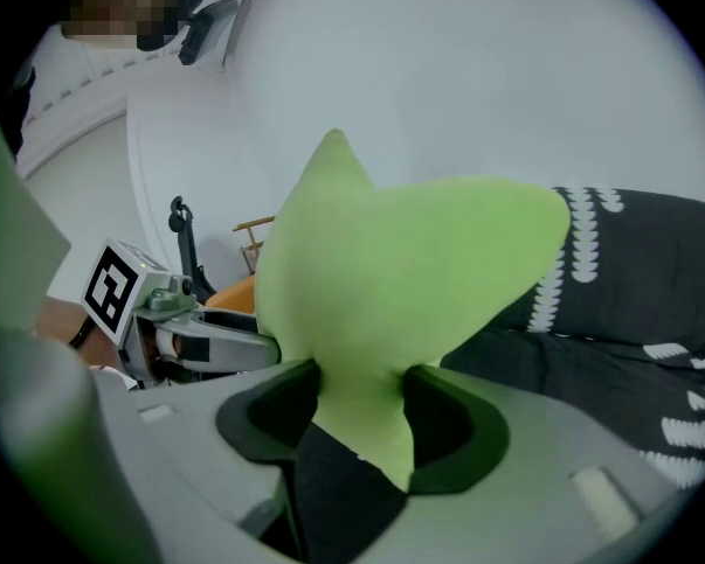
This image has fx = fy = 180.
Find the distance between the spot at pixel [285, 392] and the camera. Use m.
approx. 0.064 m
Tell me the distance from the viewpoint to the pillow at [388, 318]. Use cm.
approx. 8.2 cm
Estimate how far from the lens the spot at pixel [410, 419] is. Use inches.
approx. 3.1 in
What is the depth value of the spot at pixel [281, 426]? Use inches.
approx. 2.3 in
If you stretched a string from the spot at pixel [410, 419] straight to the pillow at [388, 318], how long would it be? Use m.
approx. 0.059 m
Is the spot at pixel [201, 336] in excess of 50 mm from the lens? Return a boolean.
true
